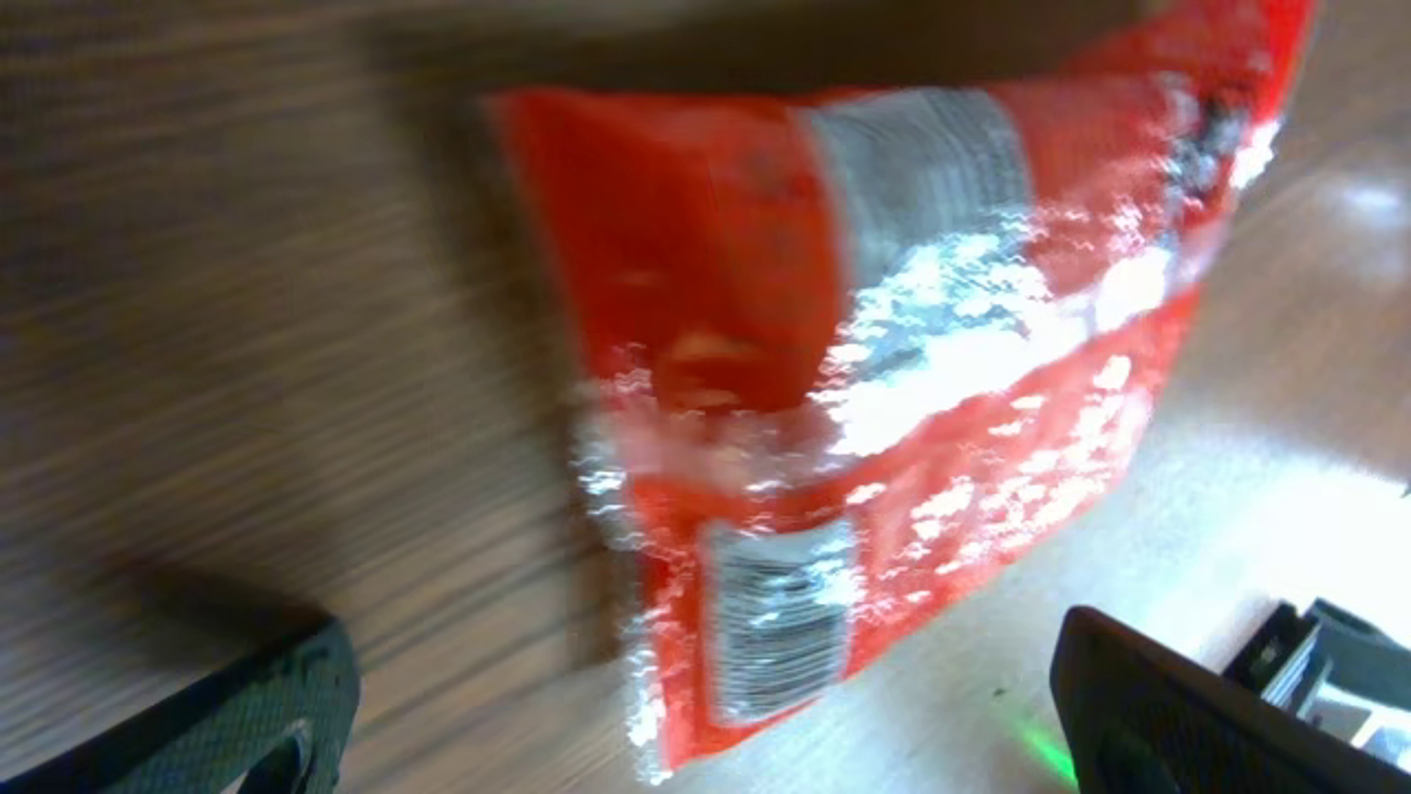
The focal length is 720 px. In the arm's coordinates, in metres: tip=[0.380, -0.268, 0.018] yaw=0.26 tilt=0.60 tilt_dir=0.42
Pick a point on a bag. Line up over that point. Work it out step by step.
Bag: pixel (878, 272)
Where the gripper would land: (602, 549)
Gap right in the picture ≈ 0.024 m
Gap up in the picture ≈ 0.048 m
Picture right, in the arm's axes = (cos(yaw), sin(yaw)) = (cos(0.26), sin(0.26)) = (0.966, 0.257)
Picture up, in the arm's axes = (-sin(yaw), cos(yaw)) = (-0.257, 0.966)
Move = gap right × picture right + gap up × picture up = 0.024 × (0.966, 0.257) + 0.048 × (-0.257, 0.966) = (0.011, 0.053) m
Target = tip + move = (0.380, -0.268) + (0.011, 0.053) = (0.391, -0.215) m
Length of the move = √(0.011² + 0.053²) = 0.054 m
Already lined up (within 0.02 m)? 0.054 ≥ 0.02, so no
